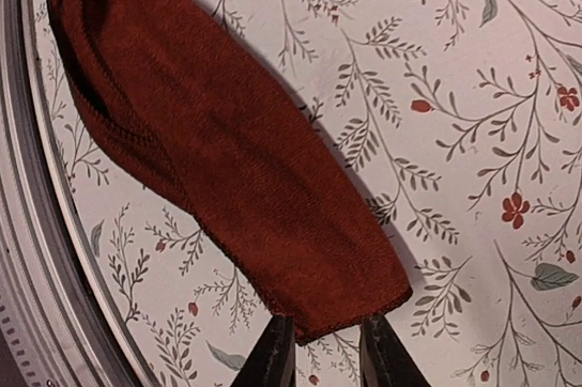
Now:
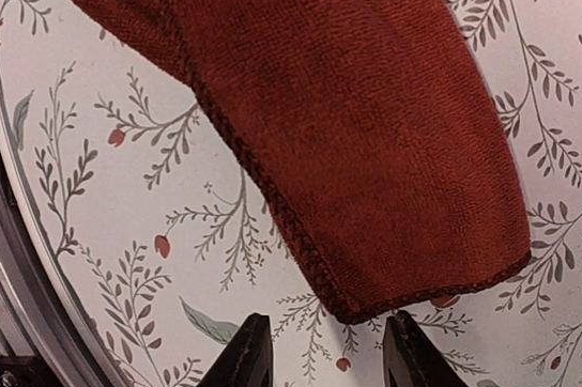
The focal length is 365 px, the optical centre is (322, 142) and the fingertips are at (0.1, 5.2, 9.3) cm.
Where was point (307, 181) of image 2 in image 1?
[261, 262]
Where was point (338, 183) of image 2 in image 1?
[277, 261]
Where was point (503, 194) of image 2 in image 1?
[380, 257]
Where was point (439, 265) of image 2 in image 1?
[346, 304]
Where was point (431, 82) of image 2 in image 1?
[321, 201]
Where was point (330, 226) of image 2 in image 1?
[280, 286]
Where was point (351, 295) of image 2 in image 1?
[297, 326]
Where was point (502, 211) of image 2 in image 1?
[376, 267]
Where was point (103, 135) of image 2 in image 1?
[152, 245]
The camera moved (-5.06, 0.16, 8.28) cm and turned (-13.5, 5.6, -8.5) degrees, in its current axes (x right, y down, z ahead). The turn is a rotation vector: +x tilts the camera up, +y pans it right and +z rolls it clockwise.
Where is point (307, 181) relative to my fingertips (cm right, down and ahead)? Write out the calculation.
In image 1: (261, 262)
Lens distortion: small
With the camera's turn undone = (261, 262) rotated by (13.5, -5.6, 8.5) degrees = (217, 161)
Parallax in x = 217 − 307 = -90 px
Pixels from centre = 217 − 322 = -105 px
Depth = (focal length × move right − pixels from centre × move ahead) ÷ parallax = (365 × (-5.06) − (-105) × 8.28) ÷ (-90) = (-1846.9 − (-869.4)) ÷ (-90) = -977.5 ÷ (-90) = 10.9 cm
Right of the camera = (x − centre x) × depth ÷ focal length = (307 − 322) × 10.9 ÷ 365 = -0.4 cm
Down from the camera = (y − centre y) × depth ÷ focal length = (181 − 142) × 10.9 ÷ 365 = 1.2 cm
From the fingertips = (right, down, depth) − fingertips = (-0.4, 1.2, 10.9) − (0.1, 5.2, 9.3) = (-0.5, -4.0, 1.6) cm
If I closed now, would that point be between the fingertips? no
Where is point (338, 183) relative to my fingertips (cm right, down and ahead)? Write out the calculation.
In image 1: (277, 261)
Lens distortion: small
With the camera's turn undone = (277, 261) rotated by (13.5, -5.6, 8.5) degrees = (233, 162)
Parallax in x = 233 − 338 = -105 px
Pixels from centre = 233 − 322 = -89 px
Depth = (focal length × move right − pixels from centre × move ahead) ÷ parallax = (365 × (-5.06) − (-89) × 8.28) ÷ (-105) = (-1846.9 − (-736.92)) ÷ (-105) = -1109.98 ÷ (-105) = 10.6 cm
Right of the camera = (x − centre x) × depth ÷ focal length = (338 − 322) × 10.6 ÷ 365 = 0.5 cm
Down from the camera = (y − centre y) × depth ÷ focal length = (183 − 142) × 10.6 ÷ 365 = 1.2 cm
From the fingertips = (right, down, depth) − fingertips = (0.5, 1.2, 10.6) − (0.1, 5.2, 9.3) = (0.4, -4.0, 1.3) cm
If I closed now, would that point be between the fingertips? no
